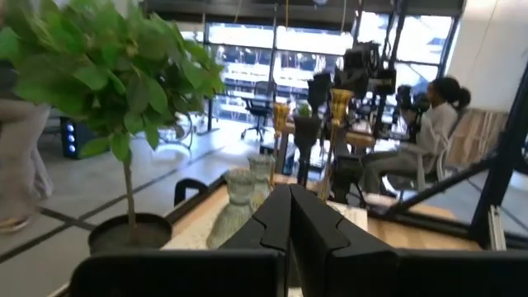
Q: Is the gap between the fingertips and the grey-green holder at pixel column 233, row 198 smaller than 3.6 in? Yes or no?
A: no
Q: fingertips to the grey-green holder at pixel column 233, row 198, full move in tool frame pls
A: left by 1.9 in, down by 4.2 in, forward by 7.2 in
